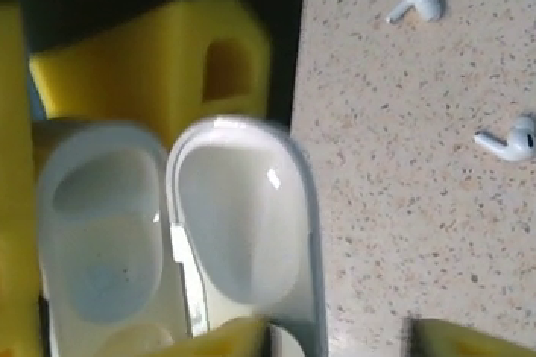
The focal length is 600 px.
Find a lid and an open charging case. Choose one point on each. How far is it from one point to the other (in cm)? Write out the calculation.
Lid: at (243, 213), depth ≈ 8.7 cm
Open charging case: at (105, 242), depth ≈ 8.6 cm
Difference in the image plane ≈ 2.0 cm
Depth difference = 8.7 - 8.6 = 0.1 cm
Distance = √(difference in the image plane² + depth difference²) = √(2.0² + 0.1²) = 2.0 cm
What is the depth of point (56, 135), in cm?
7.8
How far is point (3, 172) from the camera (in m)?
0.072
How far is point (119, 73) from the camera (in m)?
0.093
